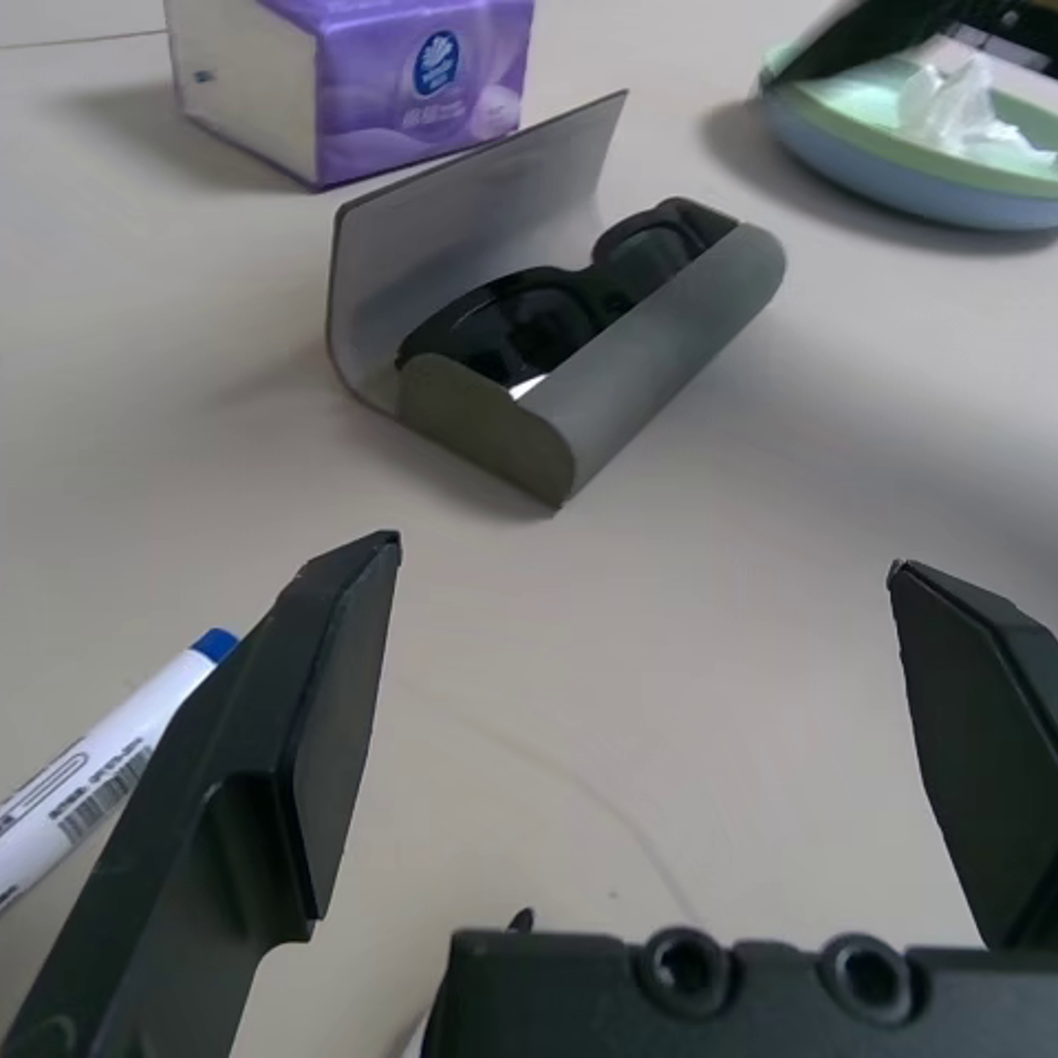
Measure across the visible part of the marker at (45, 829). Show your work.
True span ~ 1.4 cm
Opposite edges: (13, 793), (67, 854)
Span in pixels = sqrt((67 - 13)**2 + (854 - 793)**2) = 81 px
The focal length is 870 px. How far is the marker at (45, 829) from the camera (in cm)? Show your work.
Distance from the camera = focal length * true span / span in pixels = 870 * 1.4 / 81 = 15.0 cm
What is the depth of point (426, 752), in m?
0.189
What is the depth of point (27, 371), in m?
0.249
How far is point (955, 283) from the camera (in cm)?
38.9
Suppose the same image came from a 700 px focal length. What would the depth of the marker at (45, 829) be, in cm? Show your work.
Distance from the camera = focal length * true span / span in pixels = 700 * 1.4 / 81 = 12.1 cm
